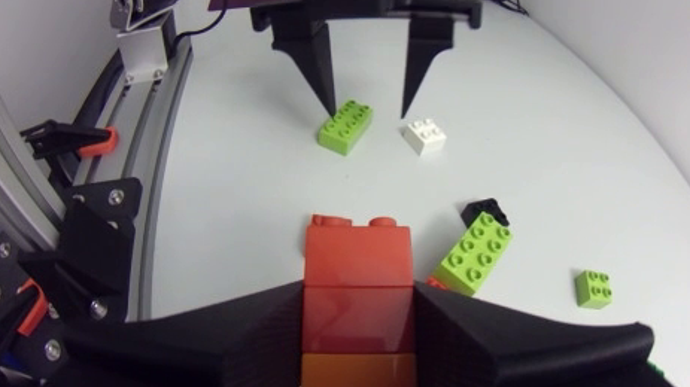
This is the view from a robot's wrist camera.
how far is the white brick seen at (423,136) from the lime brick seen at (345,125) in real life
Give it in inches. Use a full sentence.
Taking depth into account, the lime brick seen at (345,125) and the white brick seen at (423,136) are 3.1 inches apart.
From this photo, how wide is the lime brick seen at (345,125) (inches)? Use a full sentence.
Side to side, the width of the lime brick seen at (345,125) is about 1.4 inches.
